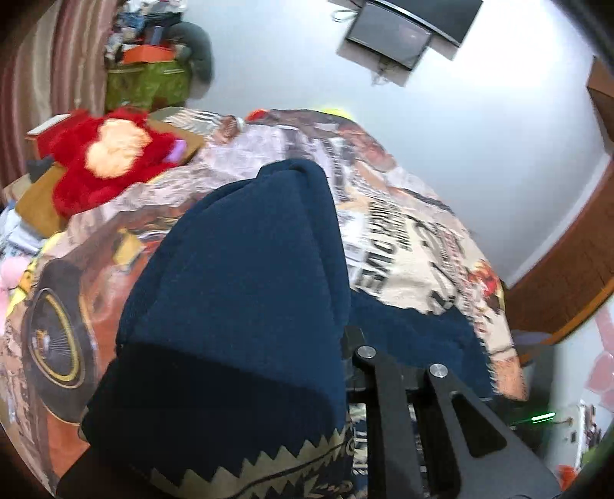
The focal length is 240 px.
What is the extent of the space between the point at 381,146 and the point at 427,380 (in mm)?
696

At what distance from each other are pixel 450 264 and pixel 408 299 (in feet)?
0.53

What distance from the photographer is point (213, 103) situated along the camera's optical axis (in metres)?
1.24

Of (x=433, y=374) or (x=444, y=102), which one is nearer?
(x=433, y=374)

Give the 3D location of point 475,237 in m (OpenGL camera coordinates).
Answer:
(1.328, 0.079, -1.532)

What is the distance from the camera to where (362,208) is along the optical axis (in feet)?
1.48

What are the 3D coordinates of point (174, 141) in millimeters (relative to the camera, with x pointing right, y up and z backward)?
(-283, 223, -404)

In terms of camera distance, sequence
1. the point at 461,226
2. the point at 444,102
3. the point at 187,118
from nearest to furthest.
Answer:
the point at 461,226 < the point at 187,118 < the point at 444,102

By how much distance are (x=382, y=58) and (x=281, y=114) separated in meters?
0.90

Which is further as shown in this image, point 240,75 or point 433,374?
point 240,75

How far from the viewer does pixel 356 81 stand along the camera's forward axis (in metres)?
1.05

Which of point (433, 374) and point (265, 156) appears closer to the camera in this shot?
point (433, 374)

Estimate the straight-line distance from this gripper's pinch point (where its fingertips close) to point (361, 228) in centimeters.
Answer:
26.0

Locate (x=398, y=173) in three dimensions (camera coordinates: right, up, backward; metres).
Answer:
(0.256, 0.209, -0.611)

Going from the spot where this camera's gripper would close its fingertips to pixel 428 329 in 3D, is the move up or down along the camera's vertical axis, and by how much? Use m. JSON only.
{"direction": "down", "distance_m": 0.080}

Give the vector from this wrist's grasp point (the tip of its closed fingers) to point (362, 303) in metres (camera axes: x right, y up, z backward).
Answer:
(0.069, -0.038, -0.163)

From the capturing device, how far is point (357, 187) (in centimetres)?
52.3

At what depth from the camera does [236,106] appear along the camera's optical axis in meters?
1.25

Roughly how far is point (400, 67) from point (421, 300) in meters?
1.25

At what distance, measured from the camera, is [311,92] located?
1142 millimetres

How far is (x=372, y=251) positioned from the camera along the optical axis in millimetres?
330

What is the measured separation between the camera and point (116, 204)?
0.20 metres

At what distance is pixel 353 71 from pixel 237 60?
27.15 inches

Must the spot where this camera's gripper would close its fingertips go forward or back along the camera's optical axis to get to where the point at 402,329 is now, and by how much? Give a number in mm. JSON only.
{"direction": "forward", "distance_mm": 140}

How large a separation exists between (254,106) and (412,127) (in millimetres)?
962

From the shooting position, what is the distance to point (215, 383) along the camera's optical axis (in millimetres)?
51

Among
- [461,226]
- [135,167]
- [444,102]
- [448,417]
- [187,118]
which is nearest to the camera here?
[448,417]
